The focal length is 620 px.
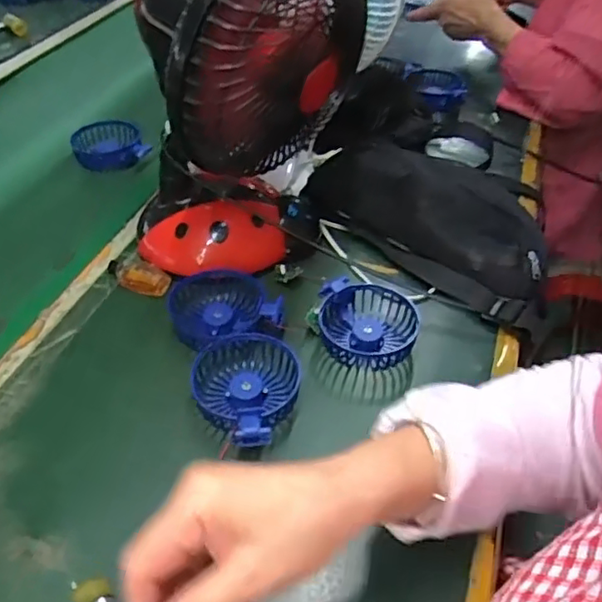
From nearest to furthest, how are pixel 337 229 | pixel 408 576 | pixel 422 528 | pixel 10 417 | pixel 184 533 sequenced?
pixel 184 533 < pixel 422 528 < pixel 408 576 < pixel 10 417 < pixel 337 229

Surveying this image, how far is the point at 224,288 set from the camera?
0.598 m

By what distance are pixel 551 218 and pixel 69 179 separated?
662mm

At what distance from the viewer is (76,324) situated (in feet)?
1.870

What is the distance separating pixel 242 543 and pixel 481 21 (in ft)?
2.529

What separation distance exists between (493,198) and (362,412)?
27.6 centimetres

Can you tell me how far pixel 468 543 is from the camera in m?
0.411

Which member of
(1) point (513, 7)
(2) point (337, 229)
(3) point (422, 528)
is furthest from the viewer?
(1) point (513, 7)

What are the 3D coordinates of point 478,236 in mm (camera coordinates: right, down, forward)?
(173, -63, 601)

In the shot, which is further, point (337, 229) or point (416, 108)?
point (416, 108)

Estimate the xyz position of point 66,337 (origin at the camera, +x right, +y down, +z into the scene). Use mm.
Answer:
(-213, 33, 559)

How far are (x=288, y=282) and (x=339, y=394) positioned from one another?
0.444ft

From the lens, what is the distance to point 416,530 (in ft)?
1.173

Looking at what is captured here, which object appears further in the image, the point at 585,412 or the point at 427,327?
the point at 427,327

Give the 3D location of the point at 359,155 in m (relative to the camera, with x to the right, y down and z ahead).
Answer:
(0.066, -0.164, 0.695)

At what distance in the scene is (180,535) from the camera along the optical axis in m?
0.279

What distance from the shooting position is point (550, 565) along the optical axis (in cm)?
31.2

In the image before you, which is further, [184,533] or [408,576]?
[408,576]

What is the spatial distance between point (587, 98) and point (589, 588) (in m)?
0.611

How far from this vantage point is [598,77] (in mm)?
699

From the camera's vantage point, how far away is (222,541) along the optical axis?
28.1 centimetres

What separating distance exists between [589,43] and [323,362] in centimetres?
47.8

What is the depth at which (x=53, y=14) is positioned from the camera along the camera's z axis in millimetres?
1247
